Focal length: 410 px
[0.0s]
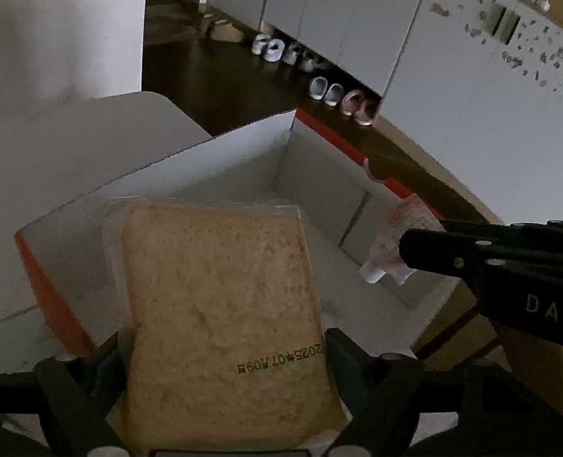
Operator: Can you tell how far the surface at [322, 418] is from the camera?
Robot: 12.2 centimeters
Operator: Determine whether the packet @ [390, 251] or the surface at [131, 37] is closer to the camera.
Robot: the packet @ [390, 251]
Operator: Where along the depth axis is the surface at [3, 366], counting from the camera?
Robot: 25.1 centimeters
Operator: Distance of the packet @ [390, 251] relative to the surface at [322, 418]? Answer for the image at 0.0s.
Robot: 10.2 centimeters
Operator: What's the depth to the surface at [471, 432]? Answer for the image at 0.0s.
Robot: 6.3 centimeters
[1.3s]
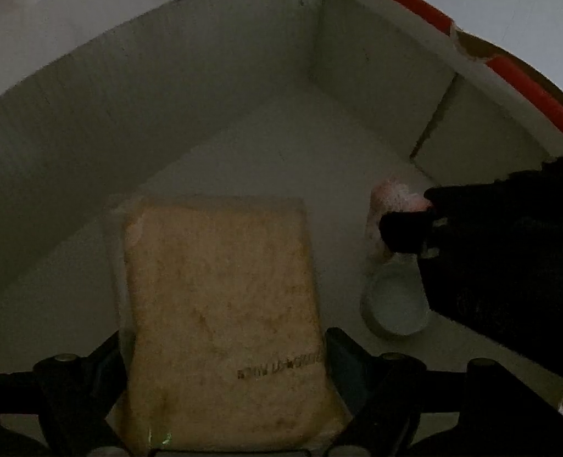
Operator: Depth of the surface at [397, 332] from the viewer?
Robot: 20.2 centimeters
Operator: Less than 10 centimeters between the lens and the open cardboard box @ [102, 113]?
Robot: nope
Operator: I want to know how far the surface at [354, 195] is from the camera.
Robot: 25.0 centimeters
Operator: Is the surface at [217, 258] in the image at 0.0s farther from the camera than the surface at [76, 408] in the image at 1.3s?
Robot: yep
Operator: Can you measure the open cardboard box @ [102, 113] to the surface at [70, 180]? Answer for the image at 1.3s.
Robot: 4.0 centimeters
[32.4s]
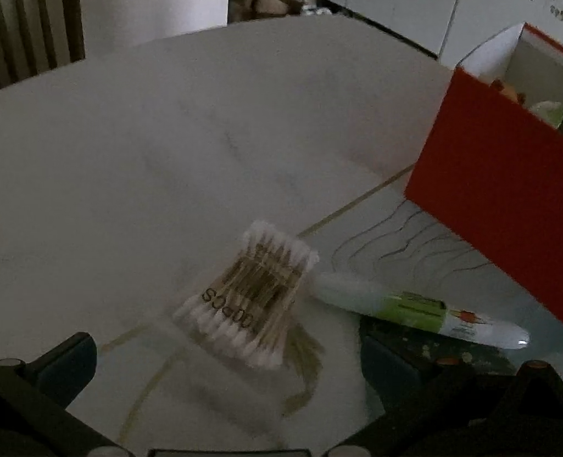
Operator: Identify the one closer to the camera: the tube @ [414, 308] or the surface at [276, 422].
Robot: the surface at [276, 422]
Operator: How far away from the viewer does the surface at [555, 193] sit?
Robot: 20.9 centimeters
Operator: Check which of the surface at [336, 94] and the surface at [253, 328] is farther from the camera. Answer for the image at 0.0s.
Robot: the surface at [336, 94]
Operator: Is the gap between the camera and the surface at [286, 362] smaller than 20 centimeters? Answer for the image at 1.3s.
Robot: yep
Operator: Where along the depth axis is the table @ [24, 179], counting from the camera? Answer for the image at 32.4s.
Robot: 25.0 centimeters
